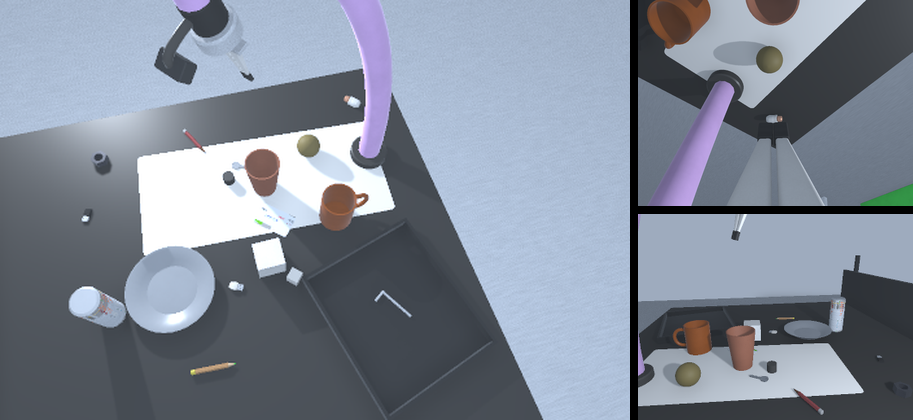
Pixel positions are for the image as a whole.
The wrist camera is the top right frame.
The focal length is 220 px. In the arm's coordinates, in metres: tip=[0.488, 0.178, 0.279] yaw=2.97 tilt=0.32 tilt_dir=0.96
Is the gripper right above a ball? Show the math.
Ball: at (769, 59)
Spot straight below the gripper: (792, 12)
Gap right in the picture ≈ -0.043 m
Gap up in the picture ≈ -0.108 m
Picture right, in the arm's axes = (cos(yaw), sin(yaw)) = (cos(2.97), sin(2.97)) = (-0.985, 0.171)
Picture up, in the arm's axes = (-sin(yaw), cos(yaw)) = (-0.171, -0.985)
Move = gap right * picture right + gap up * picture up = -0.043 * (-0.985, 0.171) + (-0.108) * (-0.171, -0.985) = (0.061, 0.099) m
Target = tip + move = (0.488, 0.178) + (0.061, 0.099) = (0.549, 0.277) m
Distance to move = sqrt(0.061^2 + 0.099^2) = 0.116 m
Lined up (within 0.02 m)? 0.116 >= 0.02, so no
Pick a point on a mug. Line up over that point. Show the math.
Mug: at (676, 20)
Spot straight below the gripper: (792, 12)
Gap right in the picture ≈ -0.233 m
Gap up in the picture ≈ -0.049 m
Picture right, in the arm's axes = (cos(yaw), sin(yaw)) = (cos(2.97), sin(2.97)) = (-0.985, 0.171)
Picture up, in the arm's axes = (-sin(yaw), cos(yaw)) = (-0.171, -0.985)
Move = gap right * picture right + gap up * picture up = -0.233 * (-0.985, 0.171) + (-0.049) * (-0.171, -0.985) = (0.238, 0.008) m
Target = tip + move = (0.488, 0.178) + (0.238, 0.008) = (0.726, 0.186) m
Distance to move = sqrt(0.238^2 + 0.008^2) = 0.238 m
Lined up before the move (within 0.02 m)? 0.238 >= 0.02, so no
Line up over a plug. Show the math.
Plug: at (774, 118)
Spot straight below the gripper: (792, 12)
Gap right in the picture ≈ -0.041 m
Gap up in the picture ≈ -0.307 m
Picture right, in the arm's axes = (cos(yaw), sin(yaw)) = (cos(2.97), sin(2.97)) = (-0.985, 0.171)
Picture up, in the arm's axes = (-sin(yaw), cos(yaw)) = (-0.171, -0.985)
Move = gap right * picture right + gap up * picture up = -0.041 * (-0.985, 0.171) + (-0.307) * (-0.171, -0.985) = (0.093, 0.295) m
Target = tip + move = (0.488, 0.178) + (0.093, 0.295) = (0.581, 0.473) m
Distance to move = sqrt(0.093^2 + 0.295^2) = 0.309 m
Lined up before the move (within 0.02 m)? 0.309 >= 0.02, so no
